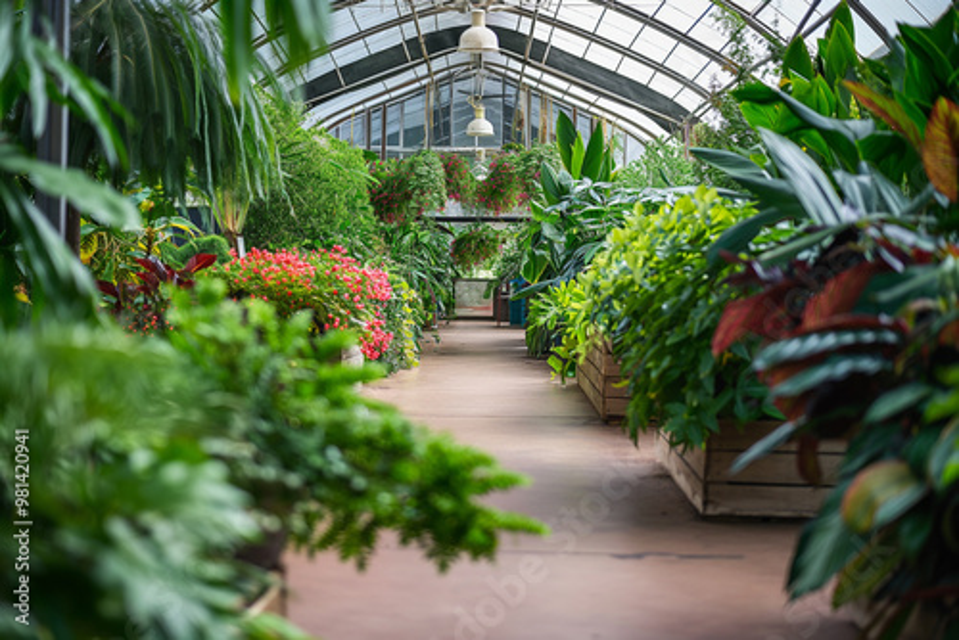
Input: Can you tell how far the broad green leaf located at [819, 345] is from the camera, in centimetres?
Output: 372.3 centimetres
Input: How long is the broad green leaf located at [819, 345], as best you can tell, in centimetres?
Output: 41.8 centimetres
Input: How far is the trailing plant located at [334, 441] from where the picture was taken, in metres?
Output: 3.622 metres
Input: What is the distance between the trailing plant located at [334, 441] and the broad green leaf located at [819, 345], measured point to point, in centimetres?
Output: 137.9 centimetres
